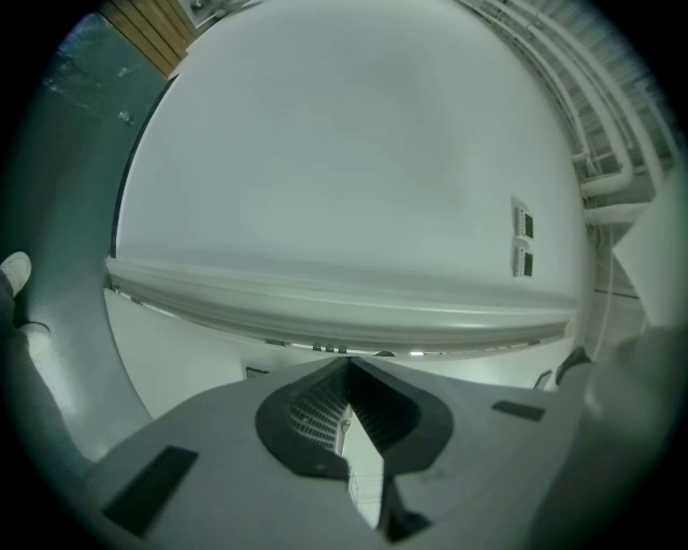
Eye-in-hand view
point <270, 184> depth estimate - 288mm
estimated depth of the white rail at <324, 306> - 297mm
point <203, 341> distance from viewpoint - 283mm
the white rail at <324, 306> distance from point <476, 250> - 364mm
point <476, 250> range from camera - 309mm
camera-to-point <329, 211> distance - 296mm
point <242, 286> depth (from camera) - 295mm
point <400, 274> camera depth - 309mm
